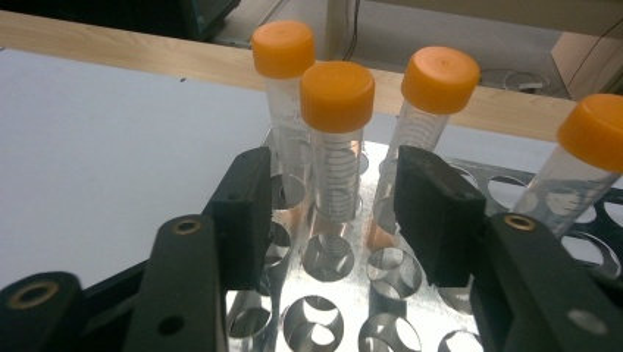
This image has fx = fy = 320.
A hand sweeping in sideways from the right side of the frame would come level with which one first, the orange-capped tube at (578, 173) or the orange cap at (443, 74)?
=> the orange-capped tube
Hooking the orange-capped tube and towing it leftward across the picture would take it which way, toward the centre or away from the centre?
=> toward the centre
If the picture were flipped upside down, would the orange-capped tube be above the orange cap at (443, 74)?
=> yes
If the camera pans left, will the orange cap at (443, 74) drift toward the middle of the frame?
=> no
